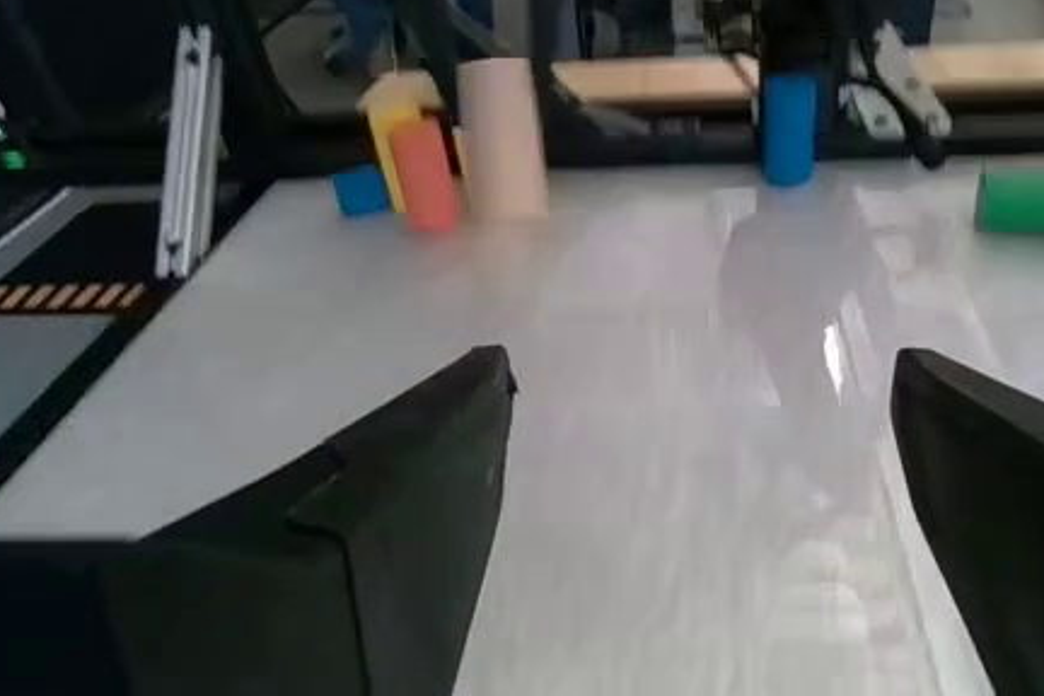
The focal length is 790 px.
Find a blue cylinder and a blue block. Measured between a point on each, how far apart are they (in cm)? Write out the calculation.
Blue cylinder: at (789, 95), depth ≈ 45.2 cm
Blue block: at (361, 184), depth ≈ 47.3 cm
Difference in the image plane ≈ 25.9 cm
Depth difference = 47.3 − 45.2 = 2.1 cm
Distance = √(difference in the image plane² + depth difference²) = √(25.9² + 2.1²) = 26.0 cm
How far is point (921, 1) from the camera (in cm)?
208.5
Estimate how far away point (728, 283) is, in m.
0.397
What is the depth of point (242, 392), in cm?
35.9
